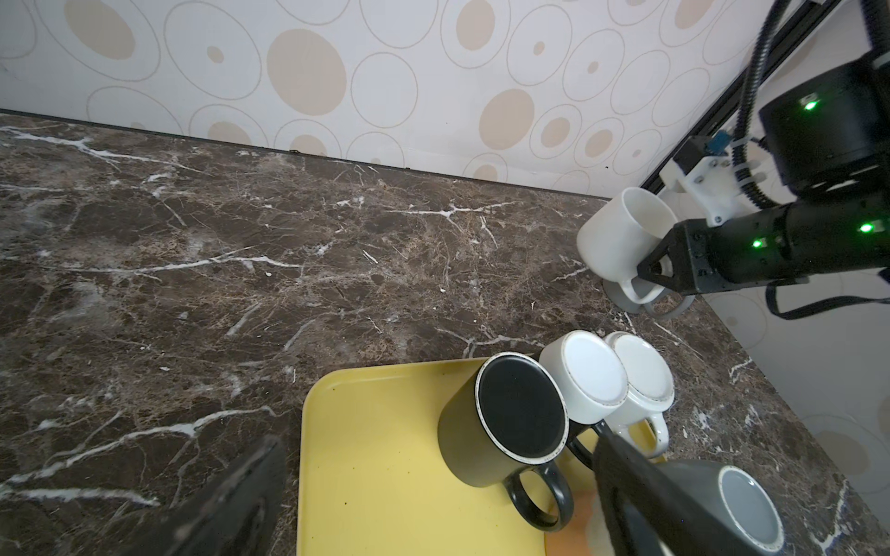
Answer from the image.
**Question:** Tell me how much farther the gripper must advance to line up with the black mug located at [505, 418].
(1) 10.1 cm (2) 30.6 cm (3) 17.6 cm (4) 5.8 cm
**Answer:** (1) 10.1 cm

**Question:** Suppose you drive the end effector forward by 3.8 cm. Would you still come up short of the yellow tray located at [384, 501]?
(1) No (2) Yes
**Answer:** (2) Yes

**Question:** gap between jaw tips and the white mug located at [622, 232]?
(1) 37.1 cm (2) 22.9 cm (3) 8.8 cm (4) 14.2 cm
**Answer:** (1) 37.1 cm

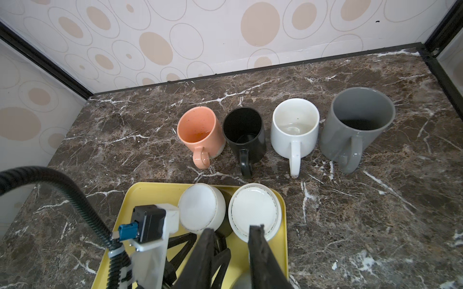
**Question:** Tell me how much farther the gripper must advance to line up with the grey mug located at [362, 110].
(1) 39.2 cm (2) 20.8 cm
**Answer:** (2) 20.8 cm

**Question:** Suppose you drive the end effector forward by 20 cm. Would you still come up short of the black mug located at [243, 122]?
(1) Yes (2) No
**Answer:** (1) Yes

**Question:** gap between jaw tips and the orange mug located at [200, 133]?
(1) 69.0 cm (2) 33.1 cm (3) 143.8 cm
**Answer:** (2) 33.1 cm

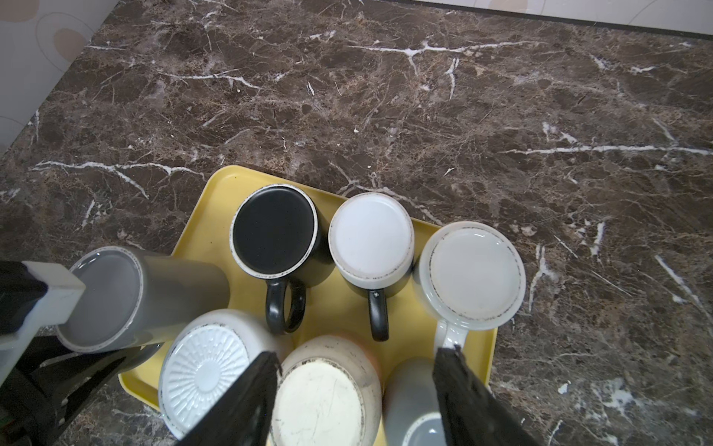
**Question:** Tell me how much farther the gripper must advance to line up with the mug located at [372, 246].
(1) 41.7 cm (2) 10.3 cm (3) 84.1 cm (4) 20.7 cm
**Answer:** (2) 10.3 cm

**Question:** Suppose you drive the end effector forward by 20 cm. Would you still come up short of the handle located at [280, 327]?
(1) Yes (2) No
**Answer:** (2) No

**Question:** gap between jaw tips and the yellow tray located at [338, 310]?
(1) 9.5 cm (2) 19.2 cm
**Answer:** (2) 19.2 cm

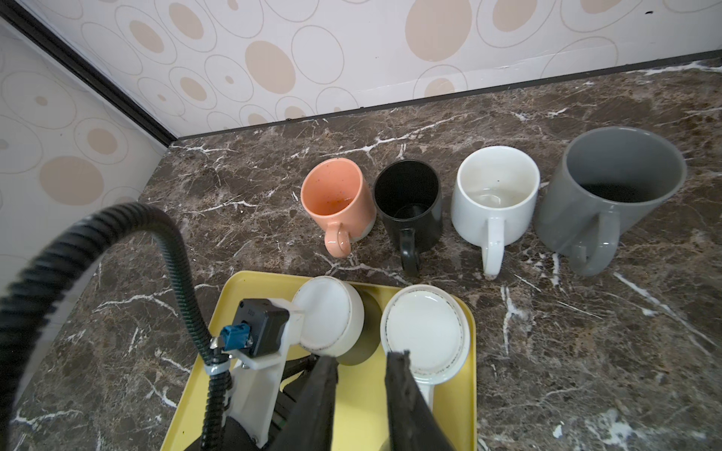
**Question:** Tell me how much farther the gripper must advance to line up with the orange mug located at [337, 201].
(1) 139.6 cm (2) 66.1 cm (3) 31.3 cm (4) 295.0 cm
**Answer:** (3) 31.3 cm

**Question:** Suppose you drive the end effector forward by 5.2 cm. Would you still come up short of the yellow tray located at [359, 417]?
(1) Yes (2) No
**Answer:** (1) Yes

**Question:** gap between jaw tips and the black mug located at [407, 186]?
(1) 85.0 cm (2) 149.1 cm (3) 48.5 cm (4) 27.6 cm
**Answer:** (4) 27.6 cm

